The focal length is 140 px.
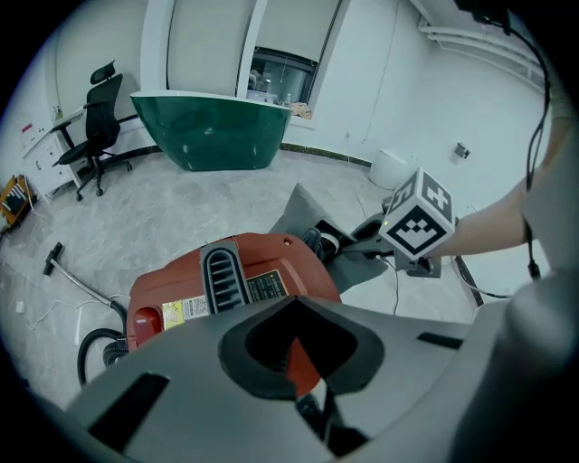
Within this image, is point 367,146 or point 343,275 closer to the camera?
point 343,275

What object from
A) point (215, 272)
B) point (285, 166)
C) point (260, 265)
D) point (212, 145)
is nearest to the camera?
point (215, 272)

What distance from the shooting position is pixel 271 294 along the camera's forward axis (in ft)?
0.454

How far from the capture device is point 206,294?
0.348 ft

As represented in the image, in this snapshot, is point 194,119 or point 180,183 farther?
point 180,183

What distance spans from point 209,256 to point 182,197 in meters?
0.927

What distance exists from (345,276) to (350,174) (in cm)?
164.4

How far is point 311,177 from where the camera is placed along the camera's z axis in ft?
4.113

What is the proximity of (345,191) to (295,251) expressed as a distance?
126.3 centimetres

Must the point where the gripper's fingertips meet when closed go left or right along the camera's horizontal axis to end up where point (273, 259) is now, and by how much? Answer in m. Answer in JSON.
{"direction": "left", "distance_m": 0.031}

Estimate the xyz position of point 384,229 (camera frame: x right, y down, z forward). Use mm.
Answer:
(111, -2, 149)

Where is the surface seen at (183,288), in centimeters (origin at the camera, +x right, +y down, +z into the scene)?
(-11.8, 6.3, 11.9)

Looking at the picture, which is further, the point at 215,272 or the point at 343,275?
the point at 343,275

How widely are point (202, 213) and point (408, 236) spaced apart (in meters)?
0.867

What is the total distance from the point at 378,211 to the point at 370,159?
1.396 metres

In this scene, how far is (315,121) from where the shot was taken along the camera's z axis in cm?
139.6

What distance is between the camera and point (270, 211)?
2.738 feet

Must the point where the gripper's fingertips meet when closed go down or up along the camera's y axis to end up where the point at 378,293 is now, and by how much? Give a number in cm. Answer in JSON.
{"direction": "down", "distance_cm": 28.9}

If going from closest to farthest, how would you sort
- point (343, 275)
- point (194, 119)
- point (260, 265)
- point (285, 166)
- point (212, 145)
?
1. point (260, 265)
2. point (343, 275)
3. point (194, 119)
4. point (212, 145)
5. point (285, 166)

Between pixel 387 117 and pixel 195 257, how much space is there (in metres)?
2.626

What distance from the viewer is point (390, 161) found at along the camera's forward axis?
4.434ft

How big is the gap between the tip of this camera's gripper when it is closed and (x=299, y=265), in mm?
54

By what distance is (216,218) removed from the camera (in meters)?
0.703

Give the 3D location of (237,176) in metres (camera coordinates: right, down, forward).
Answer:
(-0.430, -0.426, 0.992)

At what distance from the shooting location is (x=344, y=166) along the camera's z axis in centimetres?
172.9

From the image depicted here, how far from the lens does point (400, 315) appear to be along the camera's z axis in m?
0.579

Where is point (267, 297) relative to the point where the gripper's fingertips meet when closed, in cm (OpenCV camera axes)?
(-3.5, 1.7, 2.7)
